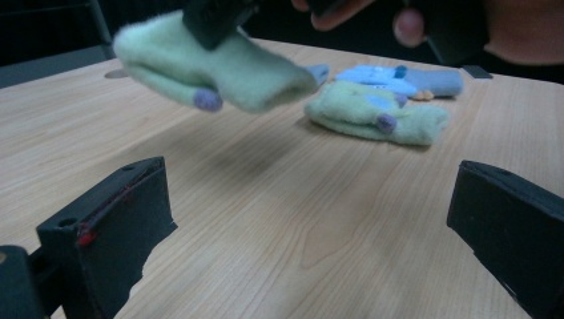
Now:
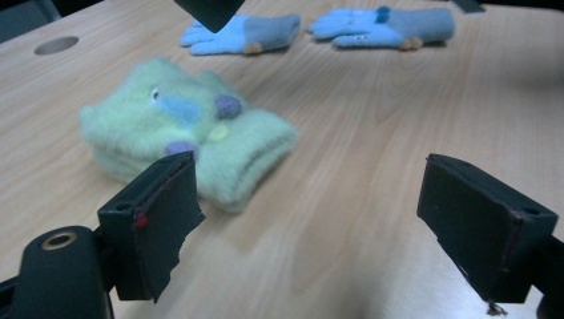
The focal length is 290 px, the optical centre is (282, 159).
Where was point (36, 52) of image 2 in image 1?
[106, 76]
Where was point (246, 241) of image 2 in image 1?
[264, 225]
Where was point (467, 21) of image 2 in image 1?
[476, 84]
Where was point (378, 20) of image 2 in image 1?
[396, 75]
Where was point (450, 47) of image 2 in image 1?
[458, 101]
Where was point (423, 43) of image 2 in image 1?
[434, 96]
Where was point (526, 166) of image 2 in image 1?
hidden
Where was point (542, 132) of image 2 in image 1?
[537, 171]
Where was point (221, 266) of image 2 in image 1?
[240, 241]
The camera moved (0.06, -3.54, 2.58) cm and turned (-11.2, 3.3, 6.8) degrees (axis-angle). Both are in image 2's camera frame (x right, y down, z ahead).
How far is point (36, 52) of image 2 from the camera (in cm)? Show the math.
In image 1: (106, 76)
Lens distortion: small
Without the rotation = (106, 76) rotated by (11.2, -3.3, -6.8) degrees = (55, 31)
Parallax in y = 31 - 52 = -21 px
Pixels from centre = 31 - 159 = -128 px
Depth = (focal length * move down - pixels from centre * move ahead) / parallax = (290 * (-3.54) - (-128) * 2.58) / (-21) = (-1026.6 - (-330.24)) / (-21) = -696.36 / (-21) = 33.2 cm
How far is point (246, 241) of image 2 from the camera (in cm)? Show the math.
In image 1: (264, 225)
Lens distortion: small
Without the rotation = (264, 225) rotated by (11.2, -3.3, -6.8) degrees = (252, 170)
Parallax in y = 170 - 241 = -71 px
Pixels from centre = 170 - 159 = 11 px
Depth = (focal length * move down - pixels from centre * move ahead) / parallax = (290 * (-3.54) - 11 * 2.58) / (-71) = (-1026.6 - 28.38) / (-71) = -1054.98 / (-71) = 14.9 cm
